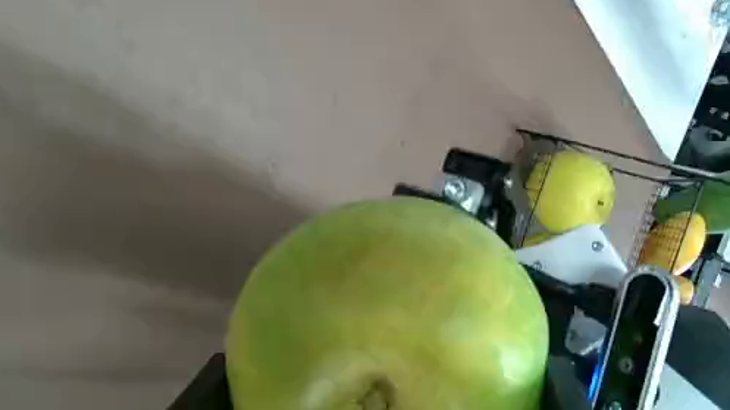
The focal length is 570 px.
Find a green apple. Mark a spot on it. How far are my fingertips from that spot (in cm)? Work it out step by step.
Where the fingertips would meet: at (393, 369), depth ~ 15.6 cm
Green apple: at (388, 360), depth ~ 11.4 cm
Ahead = object depth - fingertip depth = 11.4 - 15.6 = -4.2 cm
Right of the fingertips ~ 0.1 cm
Down from the fingertips ~ -1.5 cm
Straight-line distance = sqrt(ahead**2 + right**2 + down**2) = sqrt((-4.2)**2 + 0.1**2 + (-1.5)**2) = 4.5 cm
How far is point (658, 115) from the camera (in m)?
1.118
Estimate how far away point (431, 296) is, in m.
0.118
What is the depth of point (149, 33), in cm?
40.0
